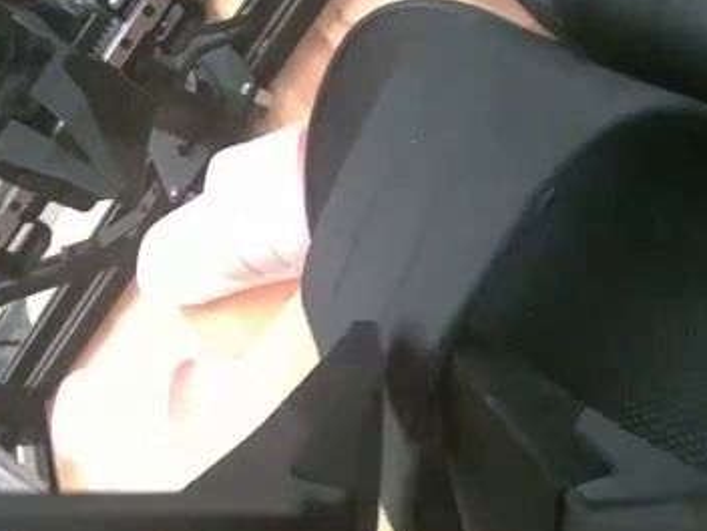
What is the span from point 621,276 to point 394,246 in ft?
0.125

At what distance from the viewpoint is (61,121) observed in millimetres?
309

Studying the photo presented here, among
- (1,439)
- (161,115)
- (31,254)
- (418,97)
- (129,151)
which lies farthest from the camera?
(1,439)

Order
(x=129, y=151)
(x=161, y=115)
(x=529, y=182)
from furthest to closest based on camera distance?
(x=161, y=115)
(x=129, y=151)
(x=529, y=182)

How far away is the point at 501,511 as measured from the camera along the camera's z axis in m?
0.082

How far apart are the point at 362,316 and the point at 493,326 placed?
0.086ft

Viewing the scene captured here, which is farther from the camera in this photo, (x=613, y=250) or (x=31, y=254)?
(x=31, y=254)

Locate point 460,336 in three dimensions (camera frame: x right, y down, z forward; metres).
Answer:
(0.016, 0.010, 0.096)

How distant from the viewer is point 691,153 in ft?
0.327

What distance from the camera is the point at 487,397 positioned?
0.082 metres

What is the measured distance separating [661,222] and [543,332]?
26 mm

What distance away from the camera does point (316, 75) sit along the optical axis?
1.595 feet

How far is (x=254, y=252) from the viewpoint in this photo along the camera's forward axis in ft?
1.348

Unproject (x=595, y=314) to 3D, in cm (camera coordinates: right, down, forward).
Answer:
(3.9, 0.8, 10.6)

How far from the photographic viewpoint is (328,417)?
71mm

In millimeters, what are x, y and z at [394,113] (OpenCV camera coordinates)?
(9, -31, 134)

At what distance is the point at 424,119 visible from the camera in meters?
0.123

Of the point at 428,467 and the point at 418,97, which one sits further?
the point at 418,97

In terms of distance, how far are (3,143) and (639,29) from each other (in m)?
0.295

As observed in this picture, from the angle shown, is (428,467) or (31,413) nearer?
(428,467)

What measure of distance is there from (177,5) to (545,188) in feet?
0.988

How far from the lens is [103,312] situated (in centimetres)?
62.4
